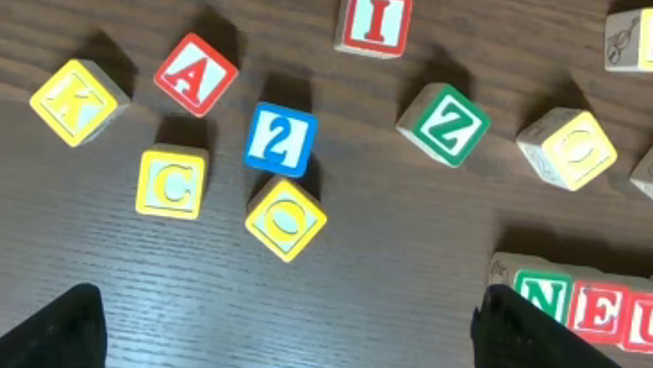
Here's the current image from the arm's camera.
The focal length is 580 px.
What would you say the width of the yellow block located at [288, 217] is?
1.3 in

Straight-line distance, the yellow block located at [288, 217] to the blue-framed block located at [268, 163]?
1.1 in

